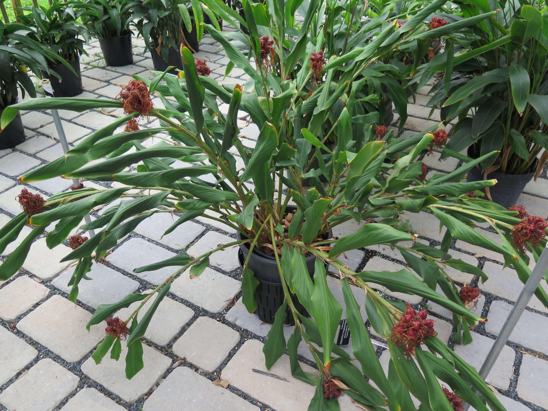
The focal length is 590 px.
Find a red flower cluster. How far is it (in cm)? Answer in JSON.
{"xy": [412, 329], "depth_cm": 113.2}
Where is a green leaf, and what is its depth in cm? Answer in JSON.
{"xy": [325, 310], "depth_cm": 123.8}
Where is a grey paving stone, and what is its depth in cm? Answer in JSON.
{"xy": [118, 372], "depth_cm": 158.1}
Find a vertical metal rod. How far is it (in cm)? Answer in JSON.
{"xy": [62, 138], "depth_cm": 173.5}
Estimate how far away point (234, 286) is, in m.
1.83
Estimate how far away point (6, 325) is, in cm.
171.6
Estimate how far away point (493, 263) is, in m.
1.91
